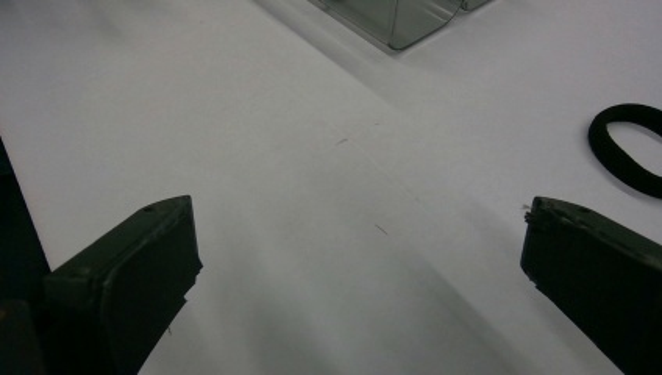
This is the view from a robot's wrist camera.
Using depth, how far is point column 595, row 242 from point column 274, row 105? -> around 14 centimeters
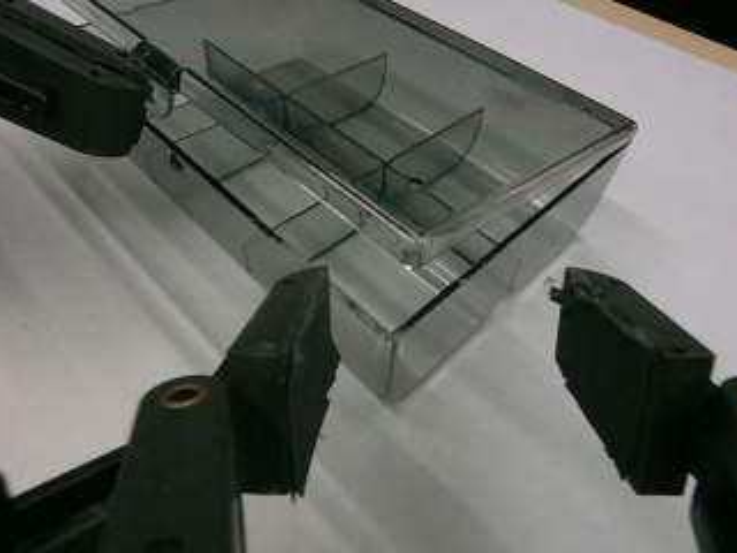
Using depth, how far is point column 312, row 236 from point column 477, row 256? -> around 6 centimeters
